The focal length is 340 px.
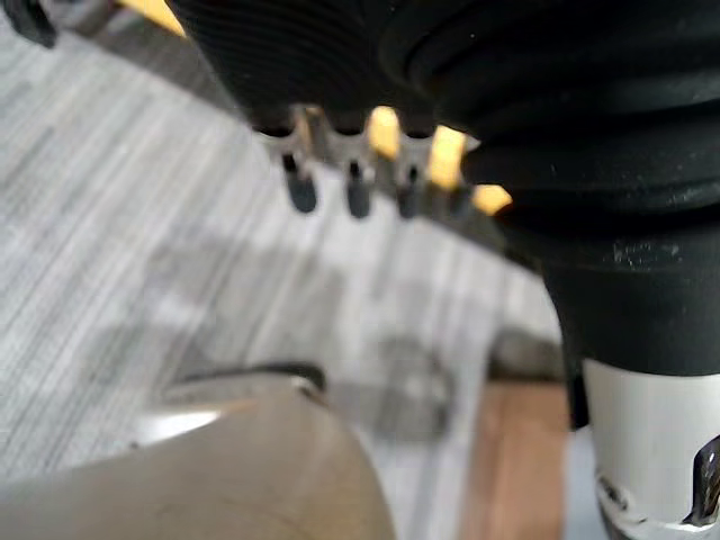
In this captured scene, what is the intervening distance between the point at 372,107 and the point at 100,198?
1.586 feet

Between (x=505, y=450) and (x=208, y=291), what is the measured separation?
1.545ft

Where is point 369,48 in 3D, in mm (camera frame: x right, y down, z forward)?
(0, -49, 73)

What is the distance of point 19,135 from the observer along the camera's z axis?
415 millimetres

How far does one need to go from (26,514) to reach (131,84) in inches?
22.30

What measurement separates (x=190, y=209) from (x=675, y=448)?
520 millimetres

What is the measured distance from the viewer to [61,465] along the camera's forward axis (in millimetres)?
364

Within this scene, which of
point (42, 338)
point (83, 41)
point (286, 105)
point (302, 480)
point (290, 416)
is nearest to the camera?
point (286, 105)

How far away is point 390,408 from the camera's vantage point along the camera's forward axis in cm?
50.6

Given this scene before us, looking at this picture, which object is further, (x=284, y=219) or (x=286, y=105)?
(x=284, y=219)

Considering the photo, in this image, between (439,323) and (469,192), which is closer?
(469,192)

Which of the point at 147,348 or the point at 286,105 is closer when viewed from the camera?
the point at 286,105

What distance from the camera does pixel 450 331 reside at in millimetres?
574

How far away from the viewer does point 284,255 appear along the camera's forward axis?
49.8 cm

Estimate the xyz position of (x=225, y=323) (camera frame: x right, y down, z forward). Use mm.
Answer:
(-190, 57, 450)

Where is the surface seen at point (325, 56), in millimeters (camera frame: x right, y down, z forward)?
(-10, -49, 75)

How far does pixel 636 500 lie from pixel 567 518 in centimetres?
41.0

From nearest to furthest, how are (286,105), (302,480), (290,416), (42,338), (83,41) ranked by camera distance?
1. (286,105)
2. (302,480)
3. (290,416)
4. (42,338)
5. (83,41)

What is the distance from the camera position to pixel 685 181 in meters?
0.048

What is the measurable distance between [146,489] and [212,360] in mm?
358

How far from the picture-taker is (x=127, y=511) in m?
0.093

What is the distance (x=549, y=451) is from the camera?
43.0 cm

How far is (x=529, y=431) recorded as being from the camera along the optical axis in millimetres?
468
